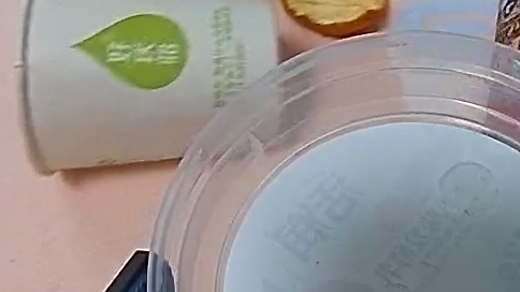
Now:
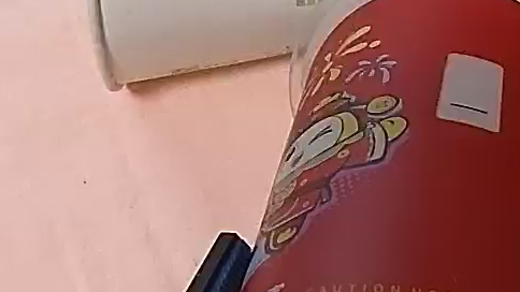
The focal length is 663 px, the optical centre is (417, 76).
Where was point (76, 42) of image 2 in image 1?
[20, 126]
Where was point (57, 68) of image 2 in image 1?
[0, 149]
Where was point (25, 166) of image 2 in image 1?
out of view
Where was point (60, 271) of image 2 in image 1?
out of view
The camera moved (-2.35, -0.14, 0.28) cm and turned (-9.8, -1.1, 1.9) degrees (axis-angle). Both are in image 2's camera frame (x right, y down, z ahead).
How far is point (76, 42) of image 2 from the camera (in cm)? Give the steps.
Same point in image 1: (20, 126)
Lens distortion: too large to triangulate
Estimated depth: about 23.3 cm
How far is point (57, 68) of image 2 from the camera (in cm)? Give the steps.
Same point in image 1: (0, 149)
Lens distortion: too large to triangulate
Estimated depth: about 22.7 cm
